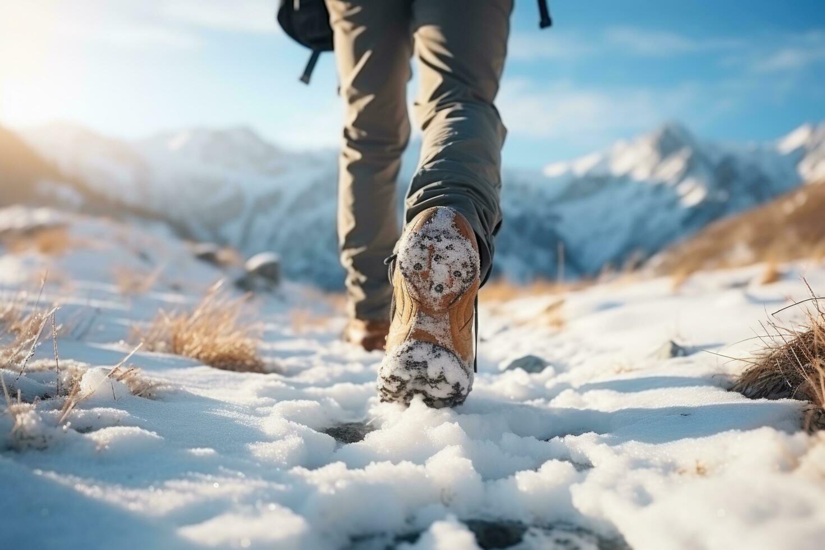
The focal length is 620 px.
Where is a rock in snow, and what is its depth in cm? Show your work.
Location: (527, 365)
Edges: (502, 365), (547, 363)
Apparent size = sqrt((547 - 502)^2 + (365 - 363)^2) = 45 px
Real size ≈ 8.7 cm
Distance from the camera = focal length * real size / apparent size = 620 * 8.7 / 45 = 119.9 cm
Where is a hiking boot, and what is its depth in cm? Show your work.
Location: (432, 312)
Edges: (424, 400), (442, 206)
Apparent size = sqrt((442 - 424)^2 + (400 - 206)^2) = 195 px
Real size ≈ 25.0 cm
Distance from the camera = focal length * real size / apparent size = 620 * 25.0 / 195 = 79.5 cm
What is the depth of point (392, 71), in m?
1.165
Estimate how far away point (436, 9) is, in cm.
96.1
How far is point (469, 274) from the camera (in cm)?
79.3
